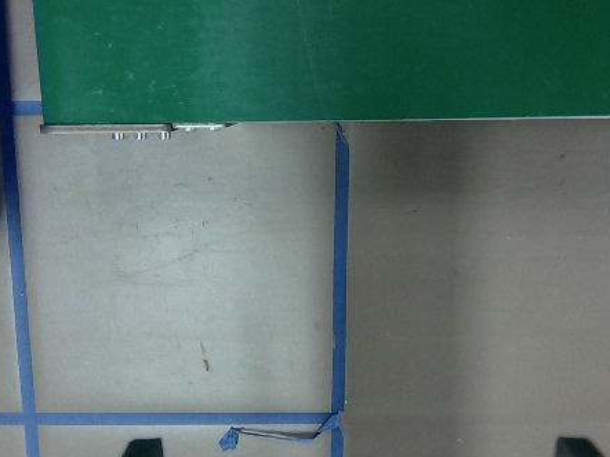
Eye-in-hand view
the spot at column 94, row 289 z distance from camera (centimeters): 48
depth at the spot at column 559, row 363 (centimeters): 50
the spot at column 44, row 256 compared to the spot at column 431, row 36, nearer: spot at column 431, row 36
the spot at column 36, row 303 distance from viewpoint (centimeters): 48
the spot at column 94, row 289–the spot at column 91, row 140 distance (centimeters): 11
